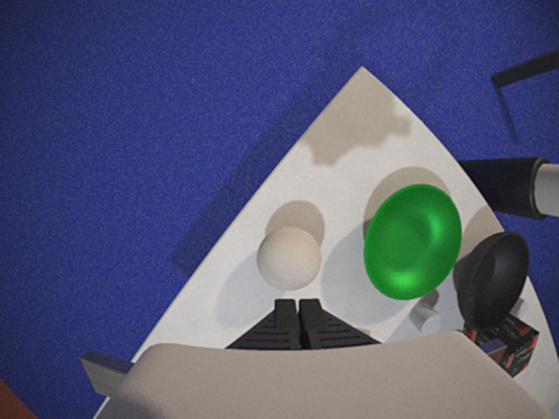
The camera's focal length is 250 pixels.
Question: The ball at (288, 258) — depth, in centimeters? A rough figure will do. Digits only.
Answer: 18

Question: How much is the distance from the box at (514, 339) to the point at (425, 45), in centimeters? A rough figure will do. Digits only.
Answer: 145

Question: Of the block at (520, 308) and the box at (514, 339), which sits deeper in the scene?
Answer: block

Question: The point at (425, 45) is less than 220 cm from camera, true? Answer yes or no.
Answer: Yes.

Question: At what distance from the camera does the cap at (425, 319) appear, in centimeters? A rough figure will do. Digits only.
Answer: 21

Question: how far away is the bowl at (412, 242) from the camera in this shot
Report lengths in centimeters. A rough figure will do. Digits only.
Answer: 23

